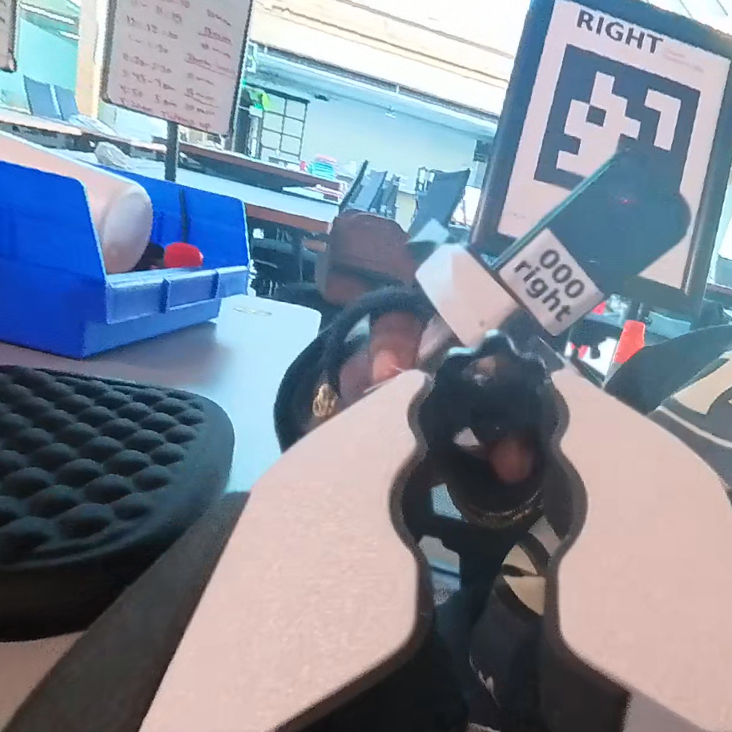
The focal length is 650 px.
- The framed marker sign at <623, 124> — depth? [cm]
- 64.9 centimeters
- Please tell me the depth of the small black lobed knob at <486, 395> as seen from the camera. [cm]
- 12.2 centimeters
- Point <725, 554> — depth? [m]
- 0.073 meters
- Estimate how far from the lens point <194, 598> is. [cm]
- 8.0 centimeters
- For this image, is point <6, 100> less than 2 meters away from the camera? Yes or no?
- no
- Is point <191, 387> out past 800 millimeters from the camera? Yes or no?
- no
